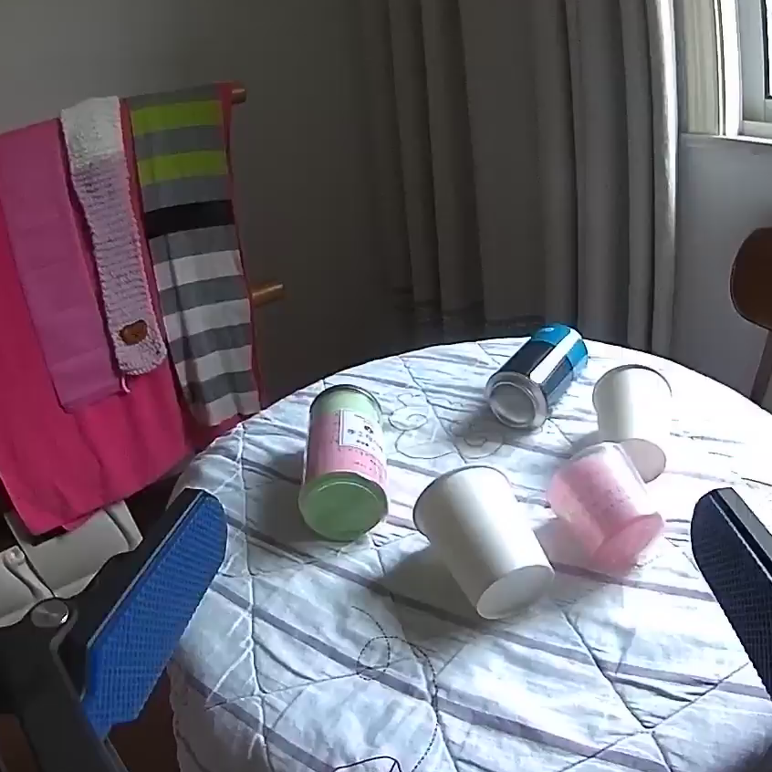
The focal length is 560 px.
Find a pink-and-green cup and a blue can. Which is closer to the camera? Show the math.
Pink-and-green cup: at (345, 470), depth ≈ 37.7 cm
Blue can: at (538, 374), depth ≈ 50.0 cm
Depths: 37.7 < 50.0
Answer: pink-and-green cup
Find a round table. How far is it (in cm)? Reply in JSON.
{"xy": [468, 716], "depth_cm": 25.1}
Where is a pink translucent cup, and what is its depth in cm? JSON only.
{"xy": [605, 506], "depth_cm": 33.7}
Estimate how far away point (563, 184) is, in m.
1.070
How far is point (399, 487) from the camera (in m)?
0.447
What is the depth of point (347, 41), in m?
1.476
